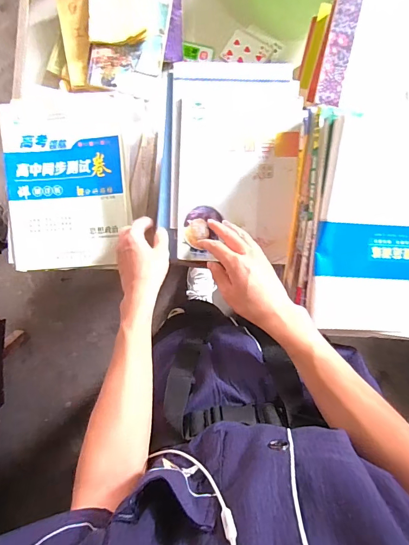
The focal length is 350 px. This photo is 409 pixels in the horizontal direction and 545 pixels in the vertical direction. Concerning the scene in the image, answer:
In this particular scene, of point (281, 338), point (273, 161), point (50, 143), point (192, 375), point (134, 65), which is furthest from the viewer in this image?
point (134, 65)

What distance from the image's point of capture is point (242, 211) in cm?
55.2

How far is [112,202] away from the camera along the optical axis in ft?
1.99

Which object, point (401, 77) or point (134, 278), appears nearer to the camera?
point (134, 278)

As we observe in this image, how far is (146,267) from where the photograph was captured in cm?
47.9

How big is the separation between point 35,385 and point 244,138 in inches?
51.12

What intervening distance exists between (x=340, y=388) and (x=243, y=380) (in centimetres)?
11.7

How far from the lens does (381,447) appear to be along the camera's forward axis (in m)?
0.33

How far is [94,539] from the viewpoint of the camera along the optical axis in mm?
237

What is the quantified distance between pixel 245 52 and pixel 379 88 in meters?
0.28

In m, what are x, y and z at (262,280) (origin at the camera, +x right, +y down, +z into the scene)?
(0.072, 0.010, 0.429)

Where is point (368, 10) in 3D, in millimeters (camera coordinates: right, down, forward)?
(251, -402, 537)

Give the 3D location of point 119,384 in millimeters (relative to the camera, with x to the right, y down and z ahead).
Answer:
(-100, 131, 403)

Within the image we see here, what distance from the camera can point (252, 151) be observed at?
540 millimetres

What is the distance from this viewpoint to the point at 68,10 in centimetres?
67.8

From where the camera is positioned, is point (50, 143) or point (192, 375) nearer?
point (192, 375)

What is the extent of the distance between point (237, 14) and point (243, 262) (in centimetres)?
57.9

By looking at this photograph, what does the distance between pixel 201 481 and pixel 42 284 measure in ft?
4.00

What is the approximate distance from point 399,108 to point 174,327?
53.0 cm

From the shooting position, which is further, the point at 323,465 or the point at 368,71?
the point at 368,71

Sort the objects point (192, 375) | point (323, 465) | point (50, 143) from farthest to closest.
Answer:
point (50, 143) → point (192, 375) → point (323, 465)

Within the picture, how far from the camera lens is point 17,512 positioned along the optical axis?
4.163 ft

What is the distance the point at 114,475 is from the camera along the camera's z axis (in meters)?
0.36
